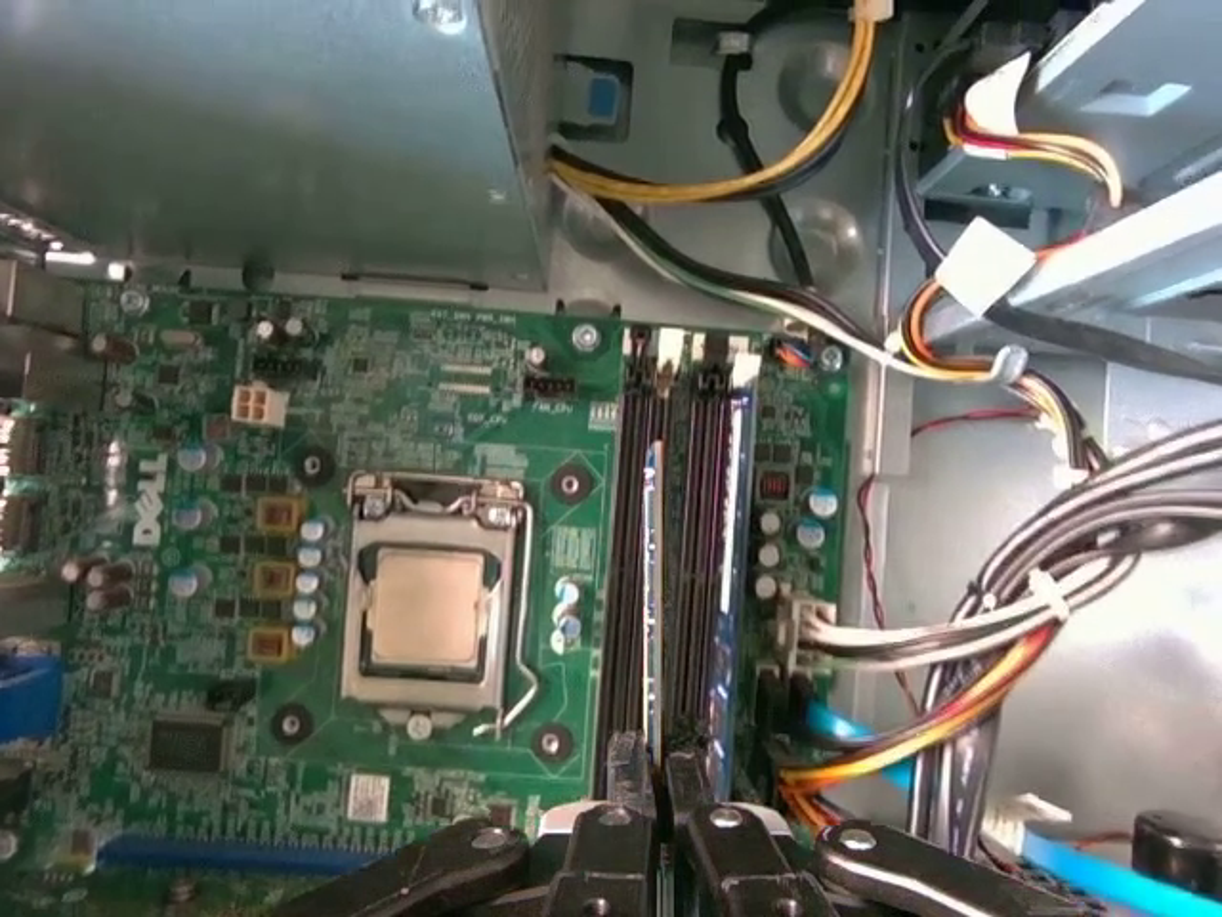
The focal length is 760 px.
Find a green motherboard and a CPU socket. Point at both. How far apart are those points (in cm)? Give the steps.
Green motherboard: at (294, 463), depth ≈ 22.0 cm
CPU socket: at (434, 539), depth ≈ 21.7 cm
Offset across the image ≈ 4.7 cm
Depth offset = 22.0 − 21.7 = 0.3 cm
Distance = √(offset across the image² + depth offset²) = √(4.7² + 0.3²) = 4.7 cm
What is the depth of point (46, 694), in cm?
21.1
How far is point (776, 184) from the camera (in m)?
0.189
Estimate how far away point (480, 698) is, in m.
0.215
